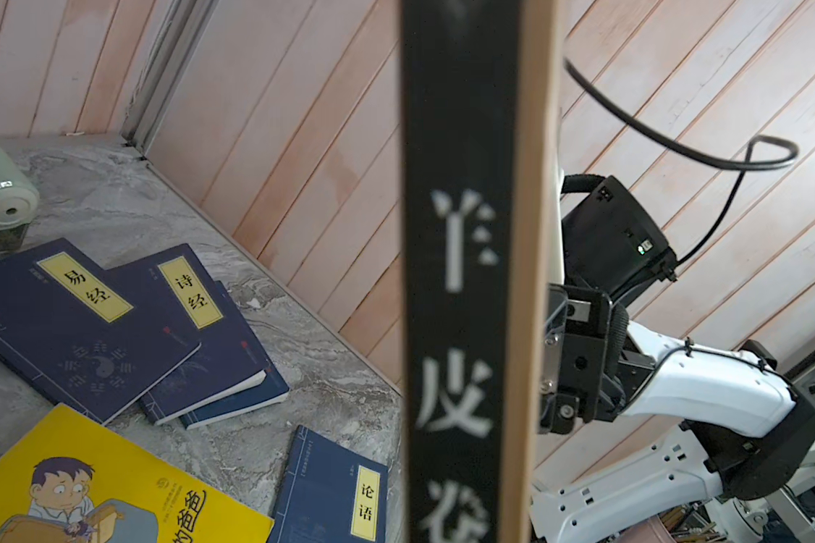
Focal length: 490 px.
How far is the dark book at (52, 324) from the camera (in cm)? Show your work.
True size ~ 12.9 cm
Endpoints: (15, 371), (99, 268)
Size in the image = sqrt((99 - 15)**2 + (371 - 268)**2) = 133 px
Depth = focal length * true size / size in the image = 490 * 12.9 / 133 = 47.5 cm
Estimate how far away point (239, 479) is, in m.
0.50
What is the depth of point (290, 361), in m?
0.66
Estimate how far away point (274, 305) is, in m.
0.71
